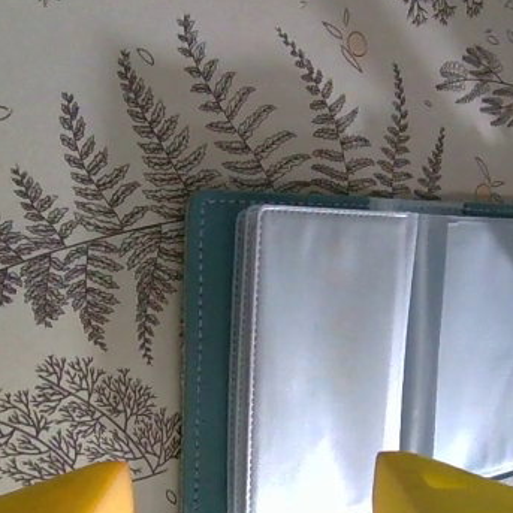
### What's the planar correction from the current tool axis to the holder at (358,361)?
Right 3.2 centimetres; down 2.8 centimetres.

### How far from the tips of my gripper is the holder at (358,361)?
Approx. 8.7 centimetres.

